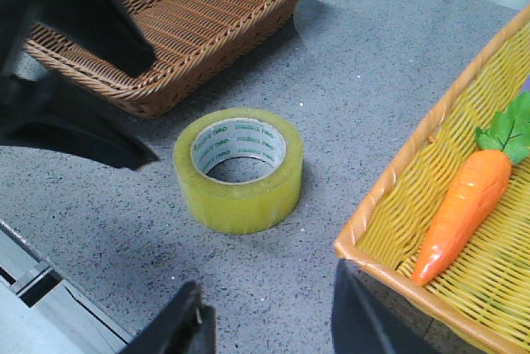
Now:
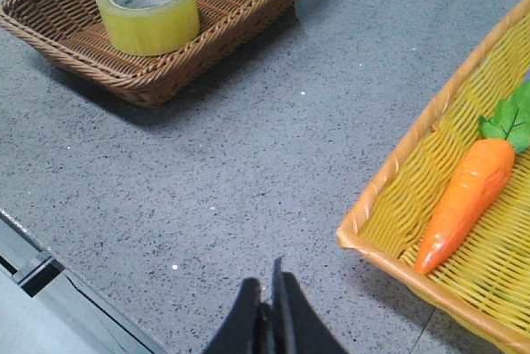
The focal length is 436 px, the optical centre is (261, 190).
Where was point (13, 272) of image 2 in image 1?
[12, 282]
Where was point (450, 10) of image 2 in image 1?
[447, 22]
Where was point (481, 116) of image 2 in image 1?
[478, 128]
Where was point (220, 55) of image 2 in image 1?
[220, 67]
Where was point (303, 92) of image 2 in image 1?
[301, 104]
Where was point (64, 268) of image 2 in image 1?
[62, 278]
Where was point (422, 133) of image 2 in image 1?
[419, 145]
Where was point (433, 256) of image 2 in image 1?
[431, 267]
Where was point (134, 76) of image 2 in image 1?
[134, 87]
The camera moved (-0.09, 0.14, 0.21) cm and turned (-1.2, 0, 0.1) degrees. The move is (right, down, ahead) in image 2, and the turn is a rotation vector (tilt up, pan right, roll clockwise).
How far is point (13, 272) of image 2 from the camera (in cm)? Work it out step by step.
In image 1: (12, 282)
Lens distortion: small
Corrected for the turn = (12, 282) rotated by (1.2, 0, -0.1) degrees = (13, 273)
Shift in y = 273 − 272 = 1 px, too small to triangulate
Depth by eye ≈ 41.4 cm
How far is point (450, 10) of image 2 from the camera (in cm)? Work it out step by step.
In image 1: (447, 22)
Lens distortion: small
Corrected for the turn = (447, 22) rotated by (1.2, 0, -0.1) degrees = (448, 11)
Shift in x = 448 − 450 = -2 px, too small to triangulate
Depth by eye ≈ 58.0 cm
